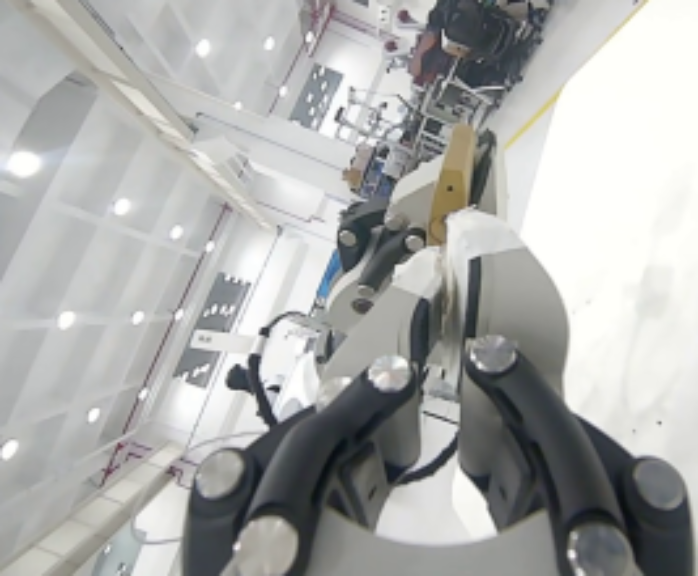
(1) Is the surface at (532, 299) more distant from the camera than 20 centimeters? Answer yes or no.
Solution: no
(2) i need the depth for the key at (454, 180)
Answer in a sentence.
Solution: It's roughly 14.6 centimeters from the lens.
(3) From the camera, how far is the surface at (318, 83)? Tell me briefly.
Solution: 583.9 centimeters or so.
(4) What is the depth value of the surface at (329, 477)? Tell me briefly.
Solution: About 7.6 centimeters.
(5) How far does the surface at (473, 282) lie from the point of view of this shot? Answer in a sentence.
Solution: That's 9.7 centimeters.
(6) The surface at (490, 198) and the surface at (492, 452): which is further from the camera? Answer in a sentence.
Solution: The surface at (490, 198) is more distant.
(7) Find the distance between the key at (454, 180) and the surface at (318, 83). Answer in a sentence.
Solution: The distance is about 630.7 centimeters.
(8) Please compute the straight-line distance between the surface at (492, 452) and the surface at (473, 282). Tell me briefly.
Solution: Estimated: 3.5 centimeters.
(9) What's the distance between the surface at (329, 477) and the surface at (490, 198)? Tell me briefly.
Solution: Estimated: 11.4 centimeters.
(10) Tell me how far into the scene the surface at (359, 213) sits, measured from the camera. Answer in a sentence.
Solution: I'd estimate 20.5 centimeters.
